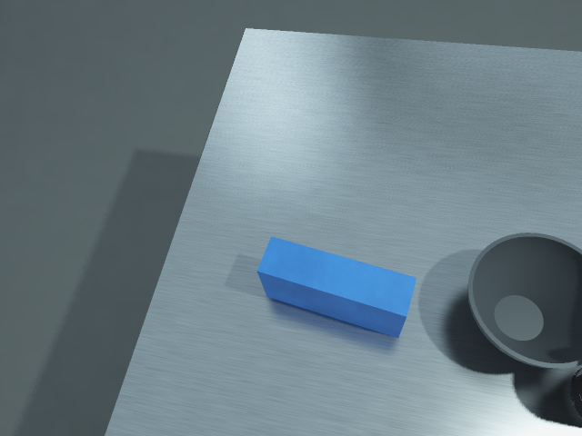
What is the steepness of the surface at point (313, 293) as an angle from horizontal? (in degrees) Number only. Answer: 90
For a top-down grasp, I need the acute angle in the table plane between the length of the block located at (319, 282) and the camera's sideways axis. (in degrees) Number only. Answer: 20
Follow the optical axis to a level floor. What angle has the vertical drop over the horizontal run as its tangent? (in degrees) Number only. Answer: 61
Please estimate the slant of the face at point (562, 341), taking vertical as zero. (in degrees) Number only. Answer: 34
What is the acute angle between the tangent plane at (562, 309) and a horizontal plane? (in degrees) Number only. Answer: 53
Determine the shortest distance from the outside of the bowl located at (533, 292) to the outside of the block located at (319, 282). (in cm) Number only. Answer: 5
